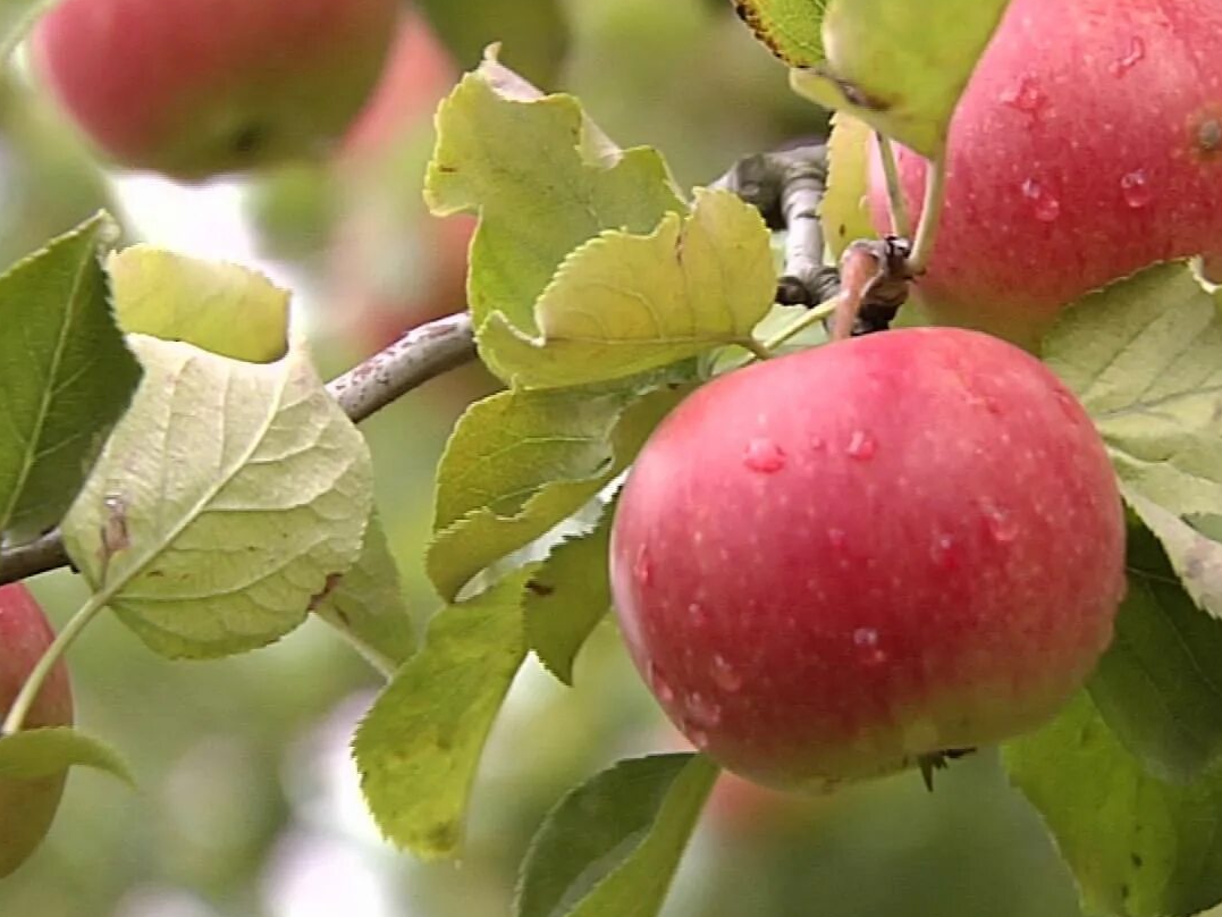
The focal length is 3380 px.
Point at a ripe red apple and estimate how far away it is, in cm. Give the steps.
Position in the image: (870, 554)
Edge pixels: (626, 633), (1114, 480)
Size in pixels = √((1114 − 626)² + (633 − 480)²) = 511 px
True size ≈ 6.4 cm
Depth = focal length × true size ÷ size in pixels = 3380 × 6.4 ÷ 511 = 42.3 cm
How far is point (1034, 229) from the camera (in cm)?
46.1
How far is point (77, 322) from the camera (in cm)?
45.8
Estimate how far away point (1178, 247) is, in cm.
46.1
